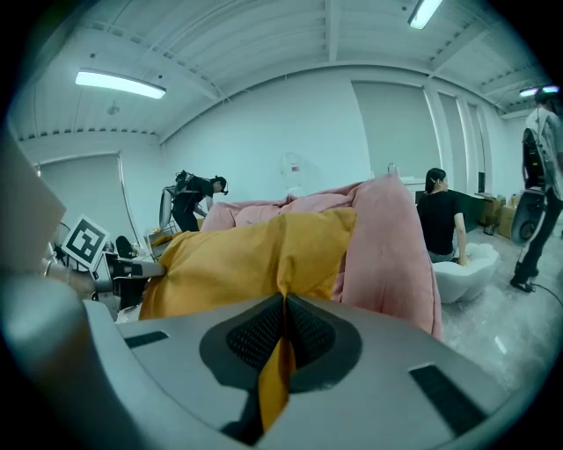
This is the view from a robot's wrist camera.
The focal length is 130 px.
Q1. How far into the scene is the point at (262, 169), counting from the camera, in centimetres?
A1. It's roughly 219.4cm from the lens.

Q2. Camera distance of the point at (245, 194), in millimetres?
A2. Looks like 2403mm.

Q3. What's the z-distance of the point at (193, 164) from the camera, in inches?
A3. Roughly 96.4in from the viewpoint.

